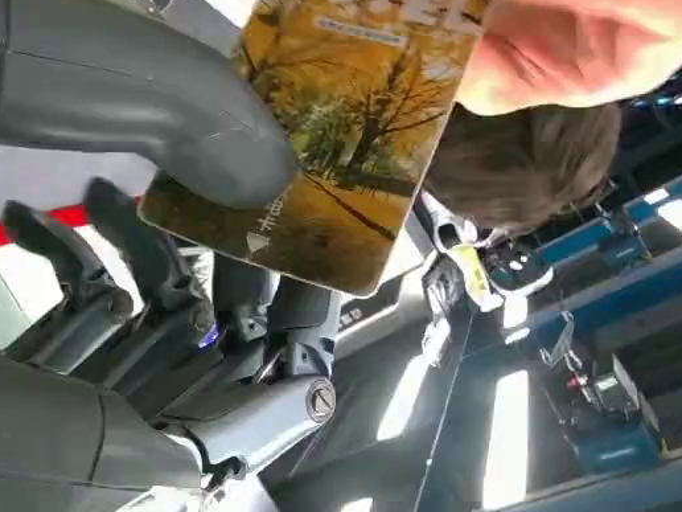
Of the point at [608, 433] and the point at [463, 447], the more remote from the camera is the point at [463, 447].
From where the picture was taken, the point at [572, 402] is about two hundred twenty-five centimetres away.
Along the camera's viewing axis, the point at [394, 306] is five hundred sixty centimetres out.
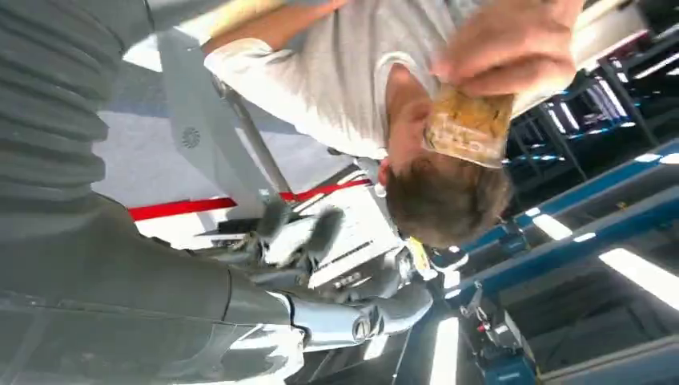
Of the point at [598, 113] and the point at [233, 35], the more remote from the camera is the point at [598, 113].
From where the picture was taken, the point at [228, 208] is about one hundred forty-five centimetres away.
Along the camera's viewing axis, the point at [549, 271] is three hundred forty-eight centimetres out.
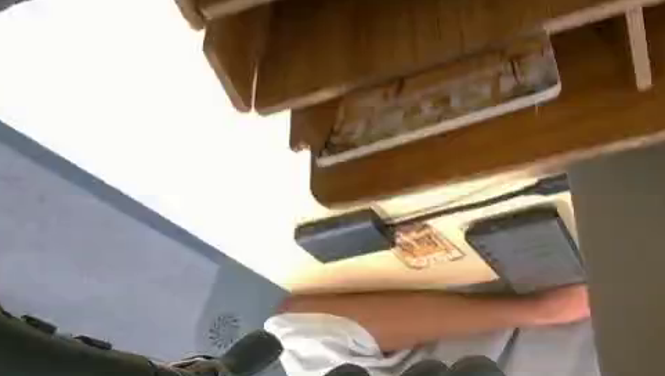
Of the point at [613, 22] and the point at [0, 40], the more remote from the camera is the point at [0, 40].
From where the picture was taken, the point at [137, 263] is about two hundred forty-four centimetres away.
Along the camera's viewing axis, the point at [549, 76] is twelve centimetres out.
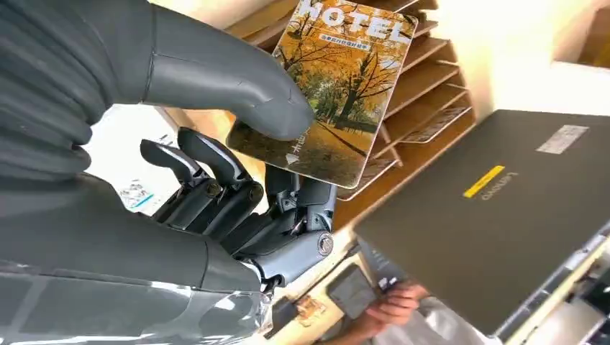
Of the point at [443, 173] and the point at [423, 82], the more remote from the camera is the point at [443, 173].
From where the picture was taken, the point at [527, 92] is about fifty-nine centimetres away.
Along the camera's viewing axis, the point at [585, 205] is thirty-four centimetres out.
